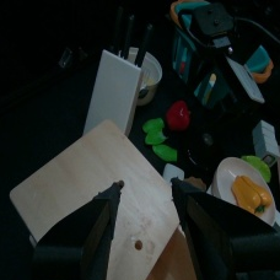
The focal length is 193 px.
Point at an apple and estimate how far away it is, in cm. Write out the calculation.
Position in the image: (179, 116)
Opposite edges: (166, 115), (189, 115)
Size in pixels = 189 - 166 = 23 px
Physical size ≈ 5.1 cm
Distance = focal length × physical size / size in pixels = 193 × 5.1 / 23 = 42.8 cm
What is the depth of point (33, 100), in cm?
41.6
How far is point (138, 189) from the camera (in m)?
0.230
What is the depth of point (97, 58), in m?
0.530
